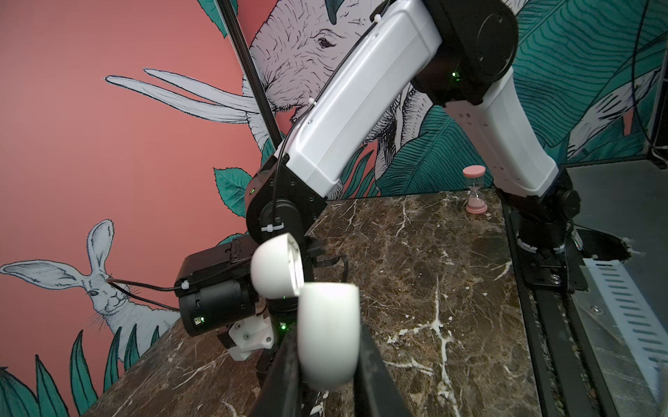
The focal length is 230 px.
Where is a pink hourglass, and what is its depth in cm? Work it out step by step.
Location: (474, 172)
Endpoints: (474, 165), (476, 213)
Apparent size = sqrt((476 - 474)^2 + (213 - 165)^2) = 48 px
Real size ≈ 11.0 cm
Depth = focal length * real size / apparent size = 230 * 11.0 / 48 = 52.7 cm
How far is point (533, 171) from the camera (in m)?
0.329
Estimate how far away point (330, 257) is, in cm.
60.7
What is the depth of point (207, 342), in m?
0.500
